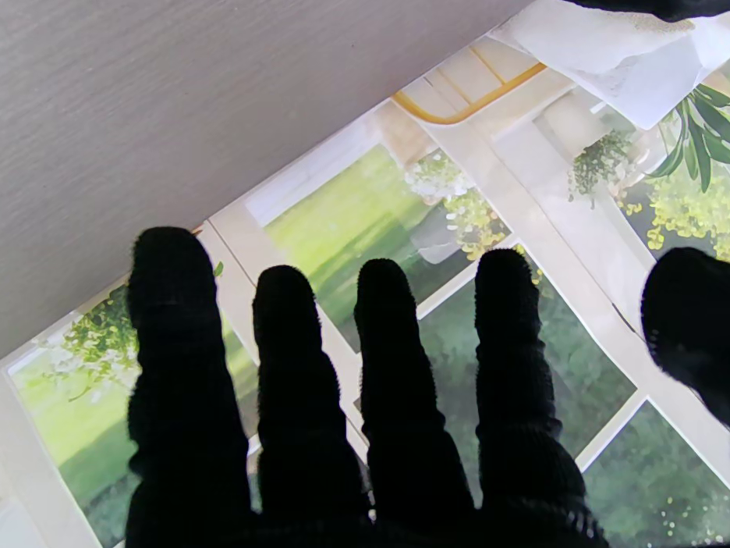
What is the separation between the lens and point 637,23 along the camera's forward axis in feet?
1.809

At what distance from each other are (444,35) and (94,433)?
543 mm

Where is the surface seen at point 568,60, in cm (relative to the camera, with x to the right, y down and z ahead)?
(25.6, -26.9, 51.7)

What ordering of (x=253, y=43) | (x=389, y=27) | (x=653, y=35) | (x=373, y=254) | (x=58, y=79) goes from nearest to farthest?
(x=58, y=79) < (x=253, y=43) < (x=389, y=27) < (x=373, y=254) < (x=653, y=35)

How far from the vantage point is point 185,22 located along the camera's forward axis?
22.8cm

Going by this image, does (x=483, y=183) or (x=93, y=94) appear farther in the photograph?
(x=483, y=183)

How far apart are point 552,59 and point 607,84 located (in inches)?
3.08

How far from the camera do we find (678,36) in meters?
0.559

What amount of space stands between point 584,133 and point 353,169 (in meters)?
0.281

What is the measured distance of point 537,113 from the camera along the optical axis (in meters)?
0.495

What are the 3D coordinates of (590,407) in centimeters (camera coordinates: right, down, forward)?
(23.7, 14.0, 43.4)

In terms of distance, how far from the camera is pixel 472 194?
1.537 ft

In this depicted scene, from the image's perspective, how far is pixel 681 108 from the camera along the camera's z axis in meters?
0.539

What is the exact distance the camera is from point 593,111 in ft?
1.656

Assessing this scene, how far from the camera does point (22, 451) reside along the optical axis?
1.439 feet

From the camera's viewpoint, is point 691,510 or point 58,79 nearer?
point 58,79

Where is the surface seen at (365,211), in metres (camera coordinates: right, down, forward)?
(0.002, -0.068, 0.466)

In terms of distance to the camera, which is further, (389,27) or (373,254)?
(373,254)

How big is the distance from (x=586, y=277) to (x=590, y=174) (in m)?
0.124

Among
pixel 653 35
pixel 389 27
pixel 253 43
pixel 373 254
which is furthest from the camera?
pixel 653 35

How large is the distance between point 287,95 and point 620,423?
45.6 cm

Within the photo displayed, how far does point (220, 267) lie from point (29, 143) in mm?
237

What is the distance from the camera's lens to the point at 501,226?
46.4 cm
